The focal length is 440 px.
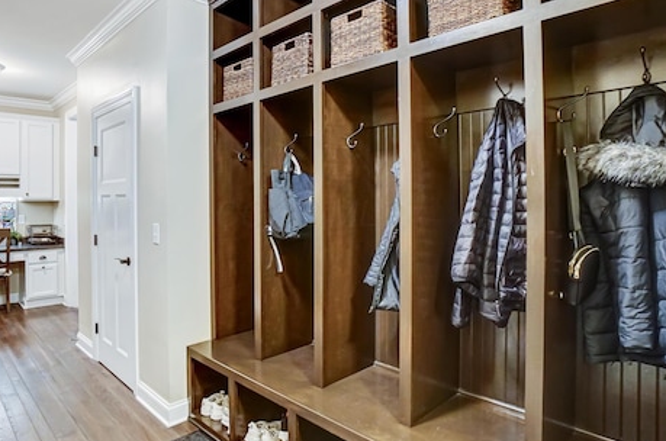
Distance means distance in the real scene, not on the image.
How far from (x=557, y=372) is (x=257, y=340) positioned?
1.48 metres

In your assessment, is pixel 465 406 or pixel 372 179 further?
pixel 372 179

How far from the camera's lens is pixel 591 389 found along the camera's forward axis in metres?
1.73

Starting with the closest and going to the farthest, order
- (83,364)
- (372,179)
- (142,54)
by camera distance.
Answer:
(372,179)
(142,54)
(83,364)

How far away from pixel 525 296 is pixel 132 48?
2875 millimetres

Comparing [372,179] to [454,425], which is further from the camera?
[372,179]

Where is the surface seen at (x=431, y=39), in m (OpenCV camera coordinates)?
(0.37, -0.69, 1.69)

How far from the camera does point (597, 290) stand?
1.52m

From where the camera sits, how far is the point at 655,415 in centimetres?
160

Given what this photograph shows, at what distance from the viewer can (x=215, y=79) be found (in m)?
2.74

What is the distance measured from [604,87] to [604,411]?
1198 millimetres

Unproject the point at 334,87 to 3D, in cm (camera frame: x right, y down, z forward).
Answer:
(0, -64, 210)

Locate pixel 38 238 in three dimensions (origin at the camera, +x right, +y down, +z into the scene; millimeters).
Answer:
(-3801, 233, 5446)

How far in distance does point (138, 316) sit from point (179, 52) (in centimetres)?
175

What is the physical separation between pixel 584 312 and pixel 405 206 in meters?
0.71

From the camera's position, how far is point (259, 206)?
2.40 metres

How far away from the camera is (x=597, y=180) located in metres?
1.55

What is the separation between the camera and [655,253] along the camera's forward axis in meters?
1.42

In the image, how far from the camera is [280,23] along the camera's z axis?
2254 mm

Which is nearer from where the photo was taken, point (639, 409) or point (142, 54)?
point (639, 409)

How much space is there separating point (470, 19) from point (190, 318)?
7.26 ft

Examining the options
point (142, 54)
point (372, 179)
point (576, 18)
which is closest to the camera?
point (576, 18)

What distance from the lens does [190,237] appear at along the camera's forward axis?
2.69m
